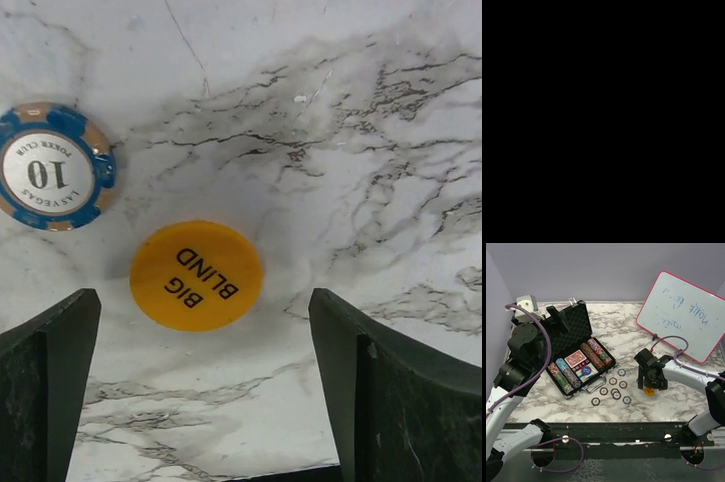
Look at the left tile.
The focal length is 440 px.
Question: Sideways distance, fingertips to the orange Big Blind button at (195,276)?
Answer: left: 0.4 centimeters

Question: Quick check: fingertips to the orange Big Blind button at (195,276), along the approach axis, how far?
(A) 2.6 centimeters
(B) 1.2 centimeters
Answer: B

